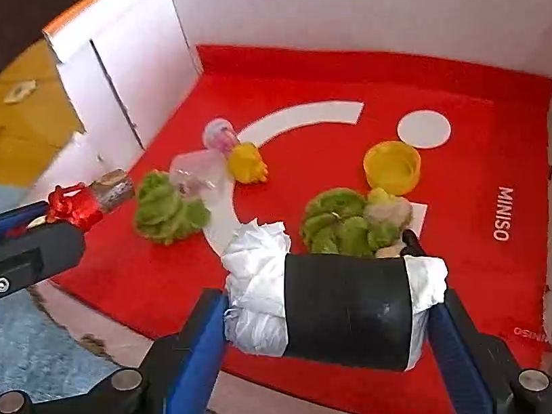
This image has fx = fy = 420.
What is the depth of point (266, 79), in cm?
30.0
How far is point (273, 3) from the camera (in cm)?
25.6
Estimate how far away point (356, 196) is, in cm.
19.3
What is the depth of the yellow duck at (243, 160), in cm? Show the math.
Physical span ≈ 2.3 cm
Opposite edges: (236, 145), (254, 182)
Span in pixels = √((254 - 236)² + (182 - 145)²) = 41 px
Depth = focal length × physical span / span in pixels = 420 × 2.3 / 41 = 23.6 cm
